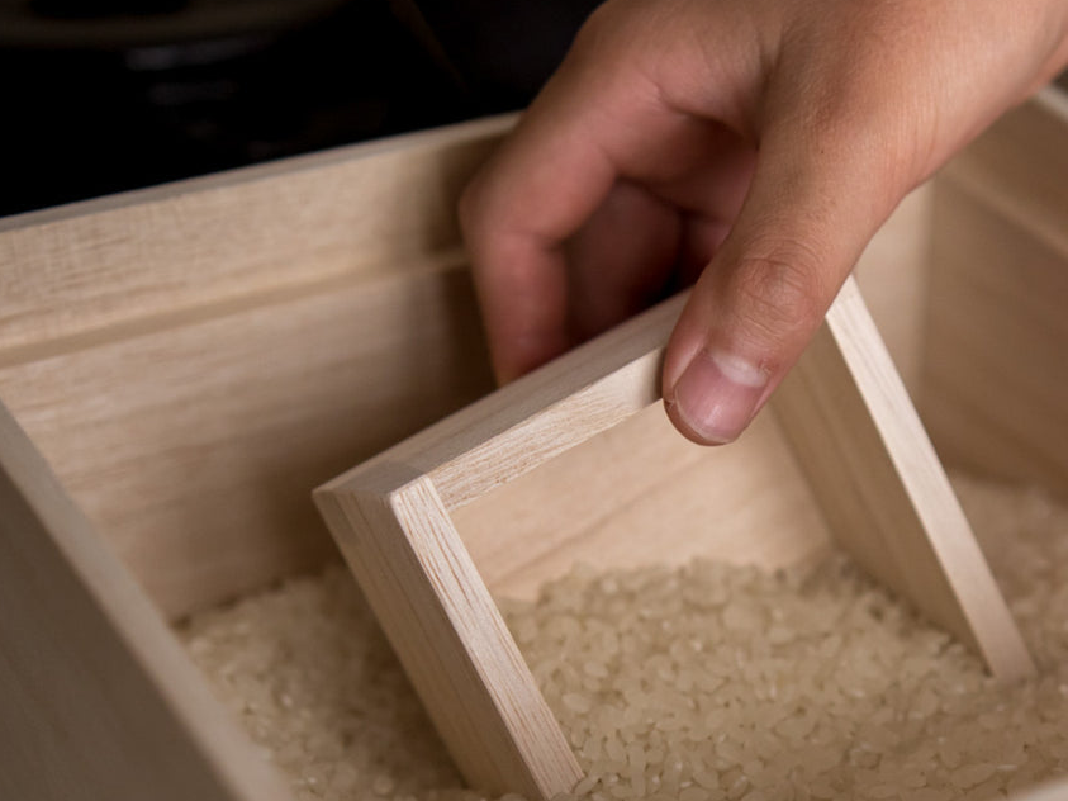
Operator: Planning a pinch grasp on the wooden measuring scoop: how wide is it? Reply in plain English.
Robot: From the image, the width of the wooden measuring scoop is estimated at 90 millimetres.
